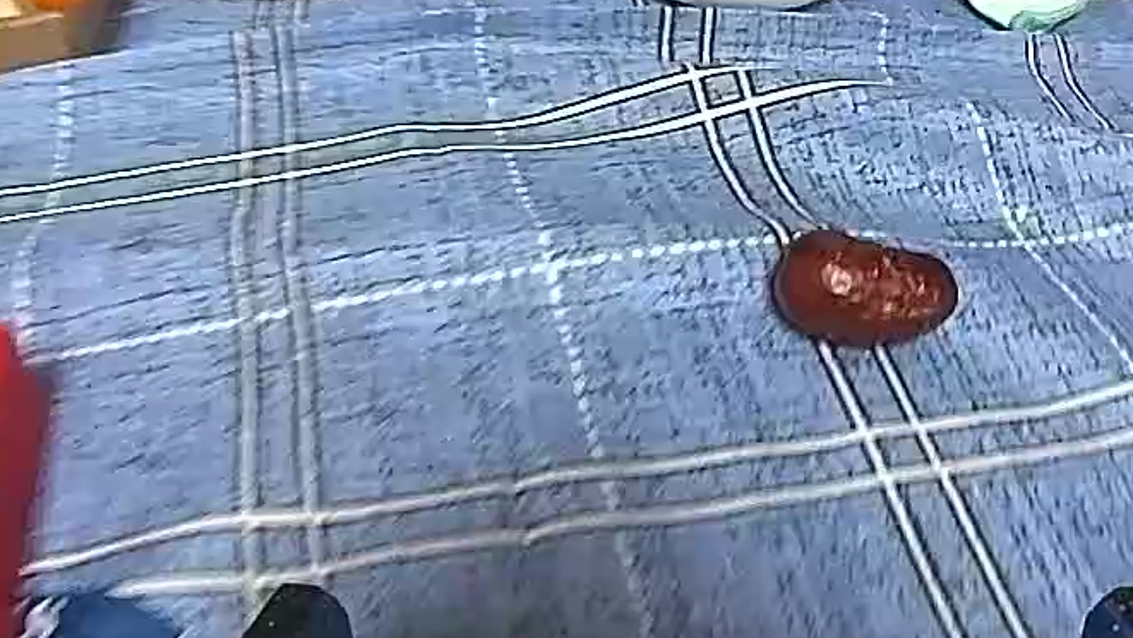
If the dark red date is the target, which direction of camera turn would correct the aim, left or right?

right

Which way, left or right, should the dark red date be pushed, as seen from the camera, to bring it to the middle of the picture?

left

